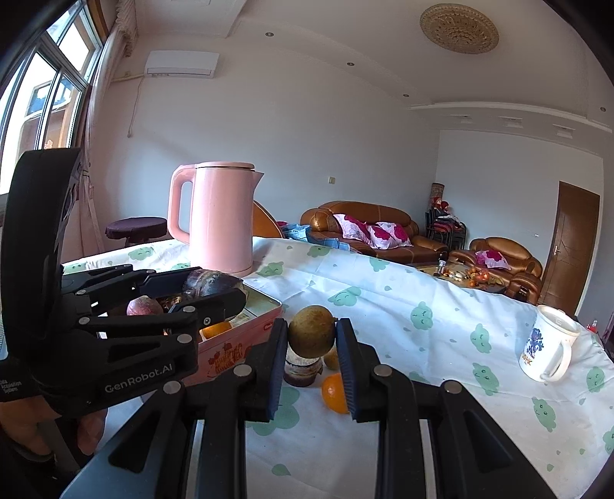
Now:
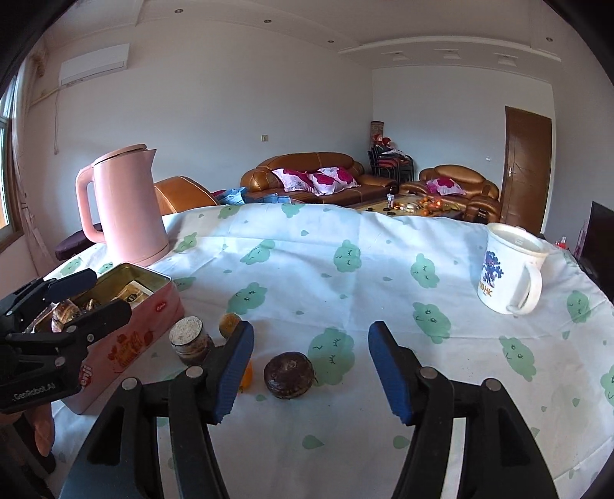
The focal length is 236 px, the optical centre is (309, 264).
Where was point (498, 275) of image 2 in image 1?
[539, 348]
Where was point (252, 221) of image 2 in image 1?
[341, 266]
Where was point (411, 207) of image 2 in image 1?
[459, 276]
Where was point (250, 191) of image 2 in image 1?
[311, 230]
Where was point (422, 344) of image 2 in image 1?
[479, 394]
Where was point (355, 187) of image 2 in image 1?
[408, 246]
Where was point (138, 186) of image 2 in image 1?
[241, 203]
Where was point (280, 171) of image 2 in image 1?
[341, 216]
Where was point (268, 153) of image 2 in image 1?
[331, 196]
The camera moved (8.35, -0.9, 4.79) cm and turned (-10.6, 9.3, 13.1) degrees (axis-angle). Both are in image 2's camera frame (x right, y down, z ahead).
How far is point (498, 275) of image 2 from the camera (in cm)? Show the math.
In image 1: (539, 348)
Lens distortion: too large to triangulate
Depth: about 22.0 cm
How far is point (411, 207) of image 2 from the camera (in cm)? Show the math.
In image 1: (459, 276)
Lens distortion: too large to triangulate
Depth: about 181.3 cm
